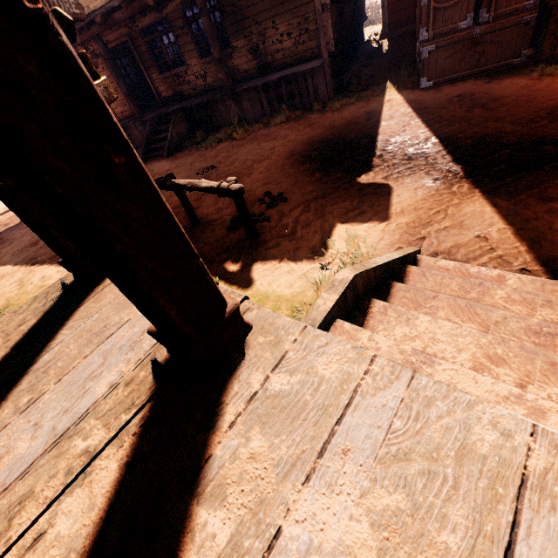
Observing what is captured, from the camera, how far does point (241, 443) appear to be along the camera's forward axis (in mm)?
1094

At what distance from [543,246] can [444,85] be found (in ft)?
19.5

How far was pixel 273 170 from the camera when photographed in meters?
5.70

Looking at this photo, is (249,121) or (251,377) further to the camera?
(249,121)

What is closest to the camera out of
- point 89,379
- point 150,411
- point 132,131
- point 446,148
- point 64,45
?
point 64,45

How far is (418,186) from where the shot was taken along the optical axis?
381 cm

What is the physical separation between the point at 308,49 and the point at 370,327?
10533mm

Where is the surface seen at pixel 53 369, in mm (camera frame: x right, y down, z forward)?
(-1390, 557, 1721)

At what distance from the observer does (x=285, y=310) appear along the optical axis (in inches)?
113

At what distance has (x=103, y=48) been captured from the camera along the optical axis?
356 inches

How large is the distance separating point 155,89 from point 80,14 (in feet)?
30.0

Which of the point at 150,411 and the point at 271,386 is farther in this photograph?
the point at 150,411

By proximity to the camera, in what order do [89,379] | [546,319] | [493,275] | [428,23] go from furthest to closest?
[428,23]
[493,275]
[546,319]
[89,379]

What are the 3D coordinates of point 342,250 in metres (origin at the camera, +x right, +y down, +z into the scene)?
(0.75, -0.34, 3.32)

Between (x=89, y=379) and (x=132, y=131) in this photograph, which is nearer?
(x=89, y=379)

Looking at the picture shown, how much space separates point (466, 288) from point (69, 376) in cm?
273

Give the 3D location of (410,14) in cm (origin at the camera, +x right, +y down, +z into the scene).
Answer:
(367, -740, 780)

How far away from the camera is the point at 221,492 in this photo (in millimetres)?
993

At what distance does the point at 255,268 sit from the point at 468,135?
407 centimetres

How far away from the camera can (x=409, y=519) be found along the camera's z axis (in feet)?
2.65

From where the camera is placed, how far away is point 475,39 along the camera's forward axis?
588 cm

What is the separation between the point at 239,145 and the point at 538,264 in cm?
730

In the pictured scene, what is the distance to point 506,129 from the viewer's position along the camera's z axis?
427cm
